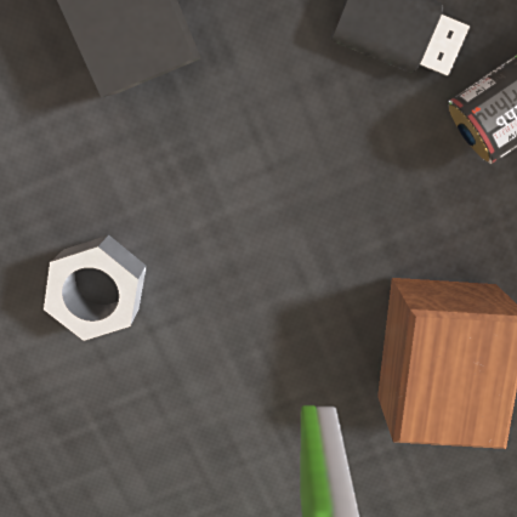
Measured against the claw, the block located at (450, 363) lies right.
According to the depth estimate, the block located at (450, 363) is 7.0 inches from the camera.
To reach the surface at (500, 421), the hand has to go right.
